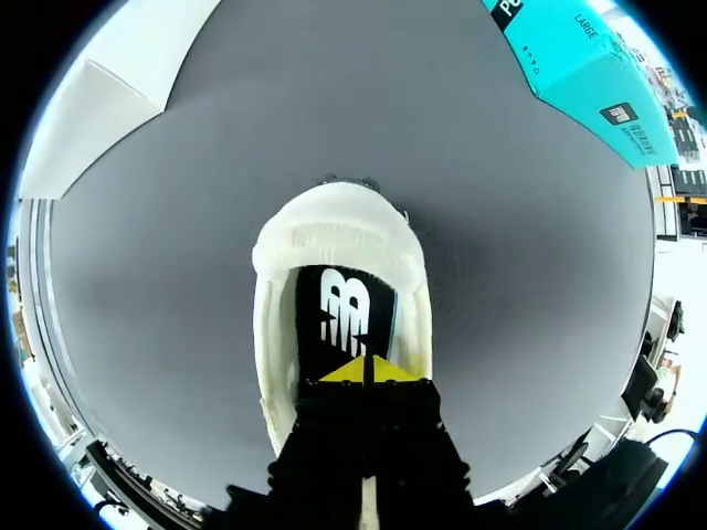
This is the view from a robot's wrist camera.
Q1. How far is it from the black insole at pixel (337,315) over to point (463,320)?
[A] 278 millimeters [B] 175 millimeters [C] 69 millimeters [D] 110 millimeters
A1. [D] 110 millimeters

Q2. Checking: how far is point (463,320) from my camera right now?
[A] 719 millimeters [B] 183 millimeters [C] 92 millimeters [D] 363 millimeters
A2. [B] 183 millimeters

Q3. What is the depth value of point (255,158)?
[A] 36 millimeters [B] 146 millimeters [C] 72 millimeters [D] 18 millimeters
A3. [B] 146 millimeters

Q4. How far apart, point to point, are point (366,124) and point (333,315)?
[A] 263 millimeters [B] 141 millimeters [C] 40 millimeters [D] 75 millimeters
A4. [B] 141 millimeters

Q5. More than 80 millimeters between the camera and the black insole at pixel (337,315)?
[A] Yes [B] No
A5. [A] Yes

